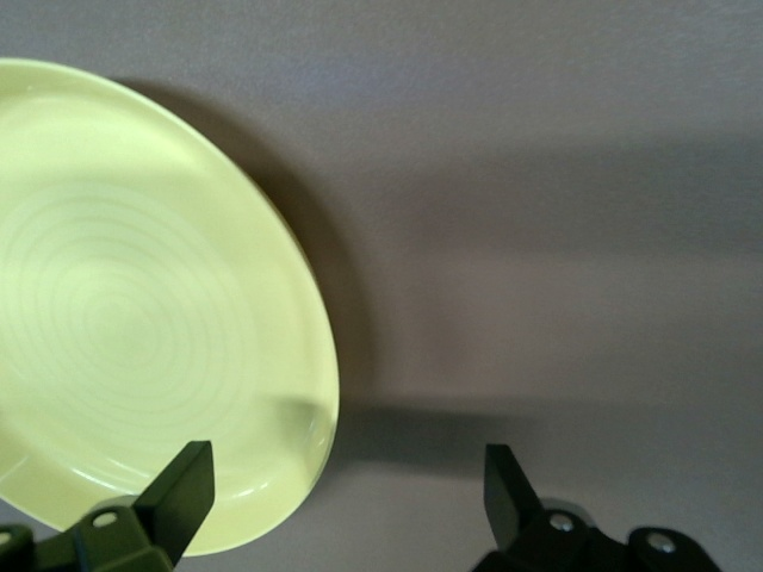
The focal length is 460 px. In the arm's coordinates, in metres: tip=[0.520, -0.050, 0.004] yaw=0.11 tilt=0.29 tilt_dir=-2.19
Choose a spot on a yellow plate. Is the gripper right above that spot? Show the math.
Yellow plate: at (165, 322)
Spot straight below the gripper: (360, 438)
Gap right in the image ≈ -0.072 m
Gap up in the image ≈ 0.044 m
Image right, in the arm's axes = (cos(yaw), sin(yaw)) = (cos(0.11), sin(0.11)) = (0.994, 0.110)
Image up, in the arm's axes = (-sin(yaw), cos(yaw)) = (-0.110, 0.994)
Move = gap right * image right + gap up * image up = -0.072 * (0.994, 0.110) + 0.044 * (-0.110, 0.994) = (-0.076, 0.036) m
New position = tip + move = (0.520, -0.050) + (-0.076, 0.036) = (0.444, -0.014) m
Length of the move = sqrt((-0.076)^2 + 0.036^2) = 0.084 m
Lined up (within 0.02 m)? 0.084 >= 0.02, so no
